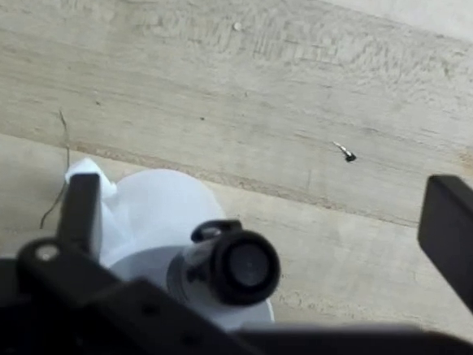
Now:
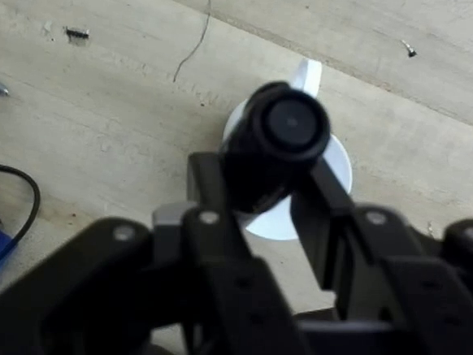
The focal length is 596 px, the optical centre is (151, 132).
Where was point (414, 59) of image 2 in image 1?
[354, 164]
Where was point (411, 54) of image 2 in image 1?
[349, 157]
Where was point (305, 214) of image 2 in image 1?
on the gripper
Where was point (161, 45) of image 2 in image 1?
[10, 198]
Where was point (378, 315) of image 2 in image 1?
on the gripper
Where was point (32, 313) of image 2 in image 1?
on the gripper
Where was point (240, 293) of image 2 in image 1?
on the gripper
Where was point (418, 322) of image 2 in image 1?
on the gripper
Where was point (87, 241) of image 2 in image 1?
on the gripper
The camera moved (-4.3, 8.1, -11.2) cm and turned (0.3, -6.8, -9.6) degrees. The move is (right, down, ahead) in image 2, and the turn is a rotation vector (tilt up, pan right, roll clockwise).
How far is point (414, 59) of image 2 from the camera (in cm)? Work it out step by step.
Match in image 1: (354, 164)
Lens distortion: small
Without the rotation = (354, 164) rotated by (-0.3, 6.8, 9.6) degrees = (427, 210)
Parallax in y = 210 - 59 = 151 px
Pixels from centre = 210 - 132 = 78 px
Depth = (focal length * move down - pixels from centre * move ahead) / parallax = (596 * 8.1 - 78 * (-11.2)) / 151 = (4827.6 - (-873.6)) / 151 = 5701.2 / 151 = 37.8 cm
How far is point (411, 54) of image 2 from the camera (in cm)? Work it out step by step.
Match in image 1: (349, 157)
Lens distortion: small
Without the rotation = (349, 157) rotated by (-0.3, 6.8, 9.6) degrees = (423, 202)
Parallax in y = 202 - 54 = 148 px
Pixels from centre = 202 - 132 = 70 px
Depth = (focal length * move down - pixels from centre * move ahead) / parallax = (596 * 8.1 - 70 * (-11.2)) / 148 = (4827.6 - (-784)) / 148 = 5611.6 / 148 = 37.9 cm
